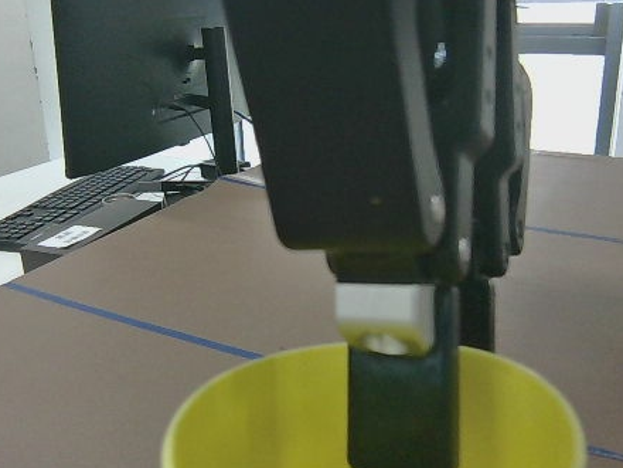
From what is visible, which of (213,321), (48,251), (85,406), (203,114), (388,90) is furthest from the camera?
(203,114)

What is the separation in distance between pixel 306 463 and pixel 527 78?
11.8 cm

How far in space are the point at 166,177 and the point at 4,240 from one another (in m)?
0.379

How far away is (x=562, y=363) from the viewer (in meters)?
0.552

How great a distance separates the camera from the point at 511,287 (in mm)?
681

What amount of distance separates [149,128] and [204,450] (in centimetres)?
99.5

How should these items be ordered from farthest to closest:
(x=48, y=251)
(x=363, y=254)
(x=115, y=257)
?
(x=48, y=251)
(x=115, y=257)
(x=363, y=254)

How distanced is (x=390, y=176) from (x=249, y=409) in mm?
63

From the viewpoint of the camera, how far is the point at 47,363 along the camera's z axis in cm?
57.3

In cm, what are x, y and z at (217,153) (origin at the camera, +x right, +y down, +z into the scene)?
(-16.4, -14.0, 114.5)

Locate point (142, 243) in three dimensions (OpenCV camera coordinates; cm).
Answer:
(-20.8, 1.1, 81.2)

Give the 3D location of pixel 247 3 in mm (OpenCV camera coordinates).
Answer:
(-11, -40, 112)

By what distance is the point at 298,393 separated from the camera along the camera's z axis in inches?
5.97

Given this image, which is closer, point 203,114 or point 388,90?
point 388,90

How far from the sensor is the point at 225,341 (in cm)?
60.0

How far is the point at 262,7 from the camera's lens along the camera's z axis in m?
0.111

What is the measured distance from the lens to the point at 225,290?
0.694 m

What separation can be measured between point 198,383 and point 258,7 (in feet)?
1.529

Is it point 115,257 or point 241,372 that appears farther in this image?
point 115,257

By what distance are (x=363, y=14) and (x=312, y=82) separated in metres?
0.014

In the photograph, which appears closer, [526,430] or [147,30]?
[526,430]

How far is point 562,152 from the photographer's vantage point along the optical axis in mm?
1141

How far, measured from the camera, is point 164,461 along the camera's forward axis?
0.413ft
